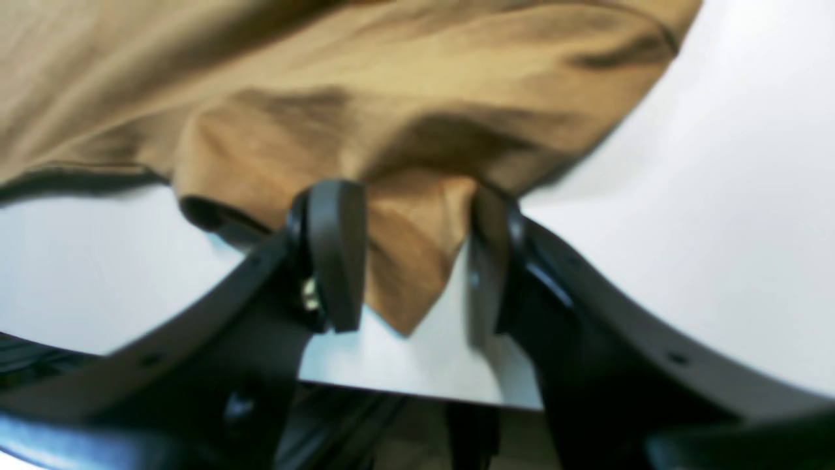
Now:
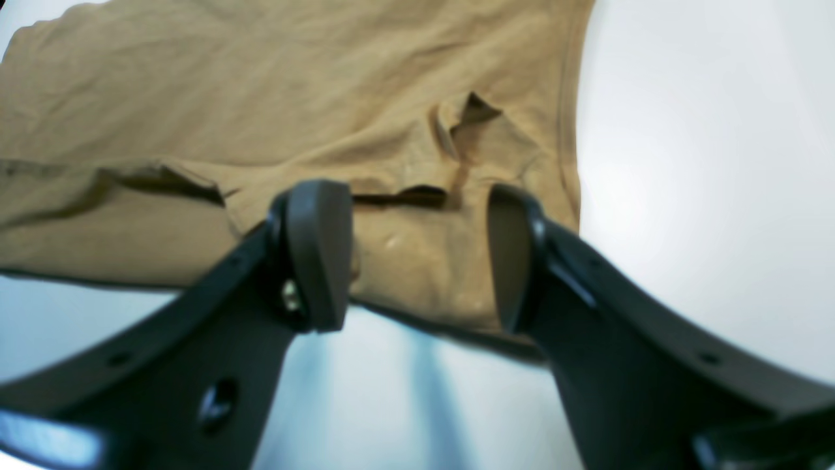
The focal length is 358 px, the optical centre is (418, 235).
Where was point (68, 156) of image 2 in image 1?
out of view
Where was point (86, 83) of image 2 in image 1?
out of view
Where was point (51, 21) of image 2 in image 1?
out of view
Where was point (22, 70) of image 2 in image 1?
out of view
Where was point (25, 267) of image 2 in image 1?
out of view
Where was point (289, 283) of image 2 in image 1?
on the gripper
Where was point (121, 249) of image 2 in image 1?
out of view
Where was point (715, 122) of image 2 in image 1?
out of view
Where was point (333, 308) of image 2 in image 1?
on the gripper
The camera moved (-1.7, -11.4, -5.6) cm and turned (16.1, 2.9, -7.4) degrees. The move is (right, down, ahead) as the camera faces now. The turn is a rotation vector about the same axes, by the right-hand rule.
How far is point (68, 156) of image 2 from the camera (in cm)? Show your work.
In image 1: out of view, so can't triangulate
Depth by eye: about 28.5 cm
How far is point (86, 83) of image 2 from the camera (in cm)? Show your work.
In image 1: out of view, so can't triangulate
Depth by eye: about 30.5 cm
